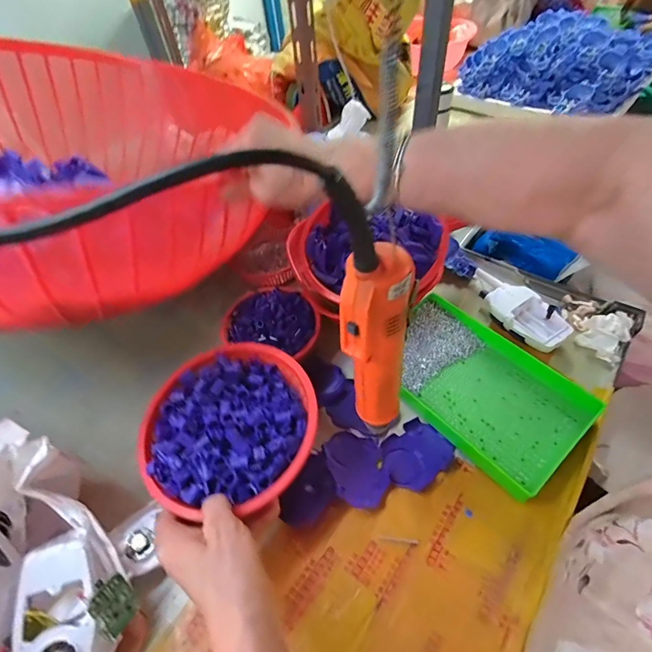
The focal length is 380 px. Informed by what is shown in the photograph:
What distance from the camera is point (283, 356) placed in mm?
426

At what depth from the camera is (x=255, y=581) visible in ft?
0.893

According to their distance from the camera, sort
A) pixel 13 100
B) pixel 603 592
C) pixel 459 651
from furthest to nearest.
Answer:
1. pixel 13 100
2. pixel 459 651
3. pixel 603 592

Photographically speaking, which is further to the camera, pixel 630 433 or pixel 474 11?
pixel 474 11

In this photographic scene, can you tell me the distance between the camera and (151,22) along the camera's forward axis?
693 mm

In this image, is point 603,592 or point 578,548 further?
point 578,548

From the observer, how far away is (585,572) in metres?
0.249

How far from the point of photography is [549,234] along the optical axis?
30.7 cm

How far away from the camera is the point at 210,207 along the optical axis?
377 mm

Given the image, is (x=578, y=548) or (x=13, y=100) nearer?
(x=578, y=548)

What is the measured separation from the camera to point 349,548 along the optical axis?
38.5cm

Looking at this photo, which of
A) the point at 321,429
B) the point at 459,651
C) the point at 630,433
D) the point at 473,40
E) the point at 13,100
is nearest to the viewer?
the point at 459,651

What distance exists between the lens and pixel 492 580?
35.7 centimetres

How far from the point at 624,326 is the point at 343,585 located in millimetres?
467

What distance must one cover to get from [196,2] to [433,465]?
117.9 cm

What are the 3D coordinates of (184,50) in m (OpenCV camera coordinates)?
(-0.380, -0.739, 1.013)

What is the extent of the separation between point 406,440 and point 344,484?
92 millimetres

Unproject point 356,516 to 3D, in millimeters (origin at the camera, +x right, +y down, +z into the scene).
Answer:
(33, 203, 402)

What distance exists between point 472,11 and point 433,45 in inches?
44.09

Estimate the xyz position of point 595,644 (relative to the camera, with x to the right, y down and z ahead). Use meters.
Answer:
(0.157, 0.185, 0.220)

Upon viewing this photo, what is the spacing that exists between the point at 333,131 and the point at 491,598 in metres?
0.637

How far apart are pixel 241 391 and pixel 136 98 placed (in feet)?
2.209

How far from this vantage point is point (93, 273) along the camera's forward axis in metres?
0.348
